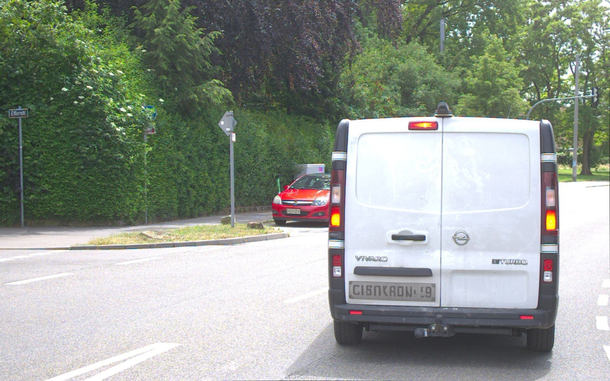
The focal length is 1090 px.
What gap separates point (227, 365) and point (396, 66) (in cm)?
4064

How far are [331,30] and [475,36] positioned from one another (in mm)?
21633

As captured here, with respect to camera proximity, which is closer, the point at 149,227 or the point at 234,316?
the point at 234,316

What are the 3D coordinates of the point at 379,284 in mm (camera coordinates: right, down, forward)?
(594, 754, 8451)

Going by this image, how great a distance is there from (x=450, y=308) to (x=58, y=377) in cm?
296

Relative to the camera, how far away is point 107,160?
26628 mm

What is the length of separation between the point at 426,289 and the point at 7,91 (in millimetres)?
19441

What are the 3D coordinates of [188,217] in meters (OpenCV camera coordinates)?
(-3.15, 0.84, 30.06)

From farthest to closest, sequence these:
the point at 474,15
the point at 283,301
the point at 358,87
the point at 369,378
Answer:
the point at 474,15, the point at 358,87, the point at 283,301, the point at 369,378

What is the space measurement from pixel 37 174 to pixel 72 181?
33.1 inches

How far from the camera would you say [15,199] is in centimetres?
2587

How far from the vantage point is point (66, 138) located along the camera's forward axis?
26.3m

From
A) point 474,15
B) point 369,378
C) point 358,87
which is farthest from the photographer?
point 474,15

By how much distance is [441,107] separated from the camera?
4893cm

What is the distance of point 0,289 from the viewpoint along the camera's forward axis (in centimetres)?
1473

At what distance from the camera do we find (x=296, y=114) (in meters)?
42.8

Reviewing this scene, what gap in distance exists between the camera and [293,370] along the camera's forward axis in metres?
8.27

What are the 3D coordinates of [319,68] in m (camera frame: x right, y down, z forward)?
(0.54, -3.84, 35.68)

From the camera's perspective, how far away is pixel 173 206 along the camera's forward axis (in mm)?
28975

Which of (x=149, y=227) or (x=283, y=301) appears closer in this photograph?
(x=283, y=301)

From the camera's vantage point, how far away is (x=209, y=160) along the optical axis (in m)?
30.8

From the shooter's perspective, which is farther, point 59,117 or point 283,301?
point 59,117

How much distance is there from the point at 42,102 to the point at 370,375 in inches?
765
